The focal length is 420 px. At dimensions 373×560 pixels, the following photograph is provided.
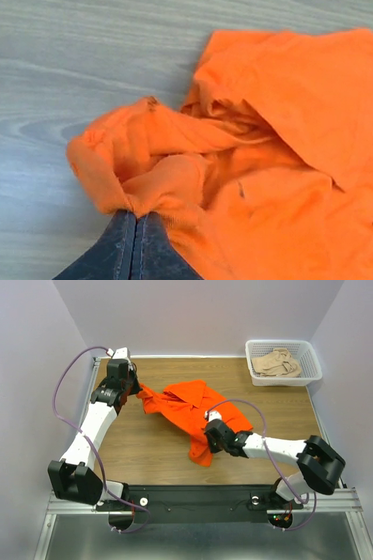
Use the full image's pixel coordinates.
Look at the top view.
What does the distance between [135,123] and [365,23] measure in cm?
30.8

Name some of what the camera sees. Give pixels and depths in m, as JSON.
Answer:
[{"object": "orange t-shirt", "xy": [292, 166], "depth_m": 0.399}]

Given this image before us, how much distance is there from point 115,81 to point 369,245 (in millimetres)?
294

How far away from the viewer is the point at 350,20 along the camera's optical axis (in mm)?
464

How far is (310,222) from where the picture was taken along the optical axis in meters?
0.39

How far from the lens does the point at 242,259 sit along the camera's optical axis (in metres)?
0.37

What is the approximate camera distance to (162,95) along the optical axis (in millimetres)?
392

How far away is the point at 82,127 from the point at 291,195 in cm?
19.6

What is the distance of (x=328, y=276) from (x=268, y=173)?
0.12 metres

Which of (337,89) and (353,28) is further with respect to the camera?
(353,28)

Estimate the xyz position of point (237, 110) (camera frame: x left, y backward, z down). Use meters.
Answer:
(-0.045, -0.378, -0.025)

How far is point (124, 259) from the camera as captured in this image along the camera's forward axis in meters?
0.09

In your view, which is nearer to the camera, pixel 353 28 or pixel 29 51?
pixel 29 51

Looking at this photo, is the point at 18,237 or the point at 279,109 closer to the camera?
the point at 18,237

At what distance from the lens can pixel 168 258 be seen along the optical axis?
9.4 centimetres

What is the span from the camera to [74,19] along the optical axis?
0.38 metres

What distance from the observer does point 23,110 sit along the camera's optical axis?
1.165ft

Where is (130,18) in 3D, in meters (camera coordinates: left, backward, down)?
(0.052, -0.396, -0.112)
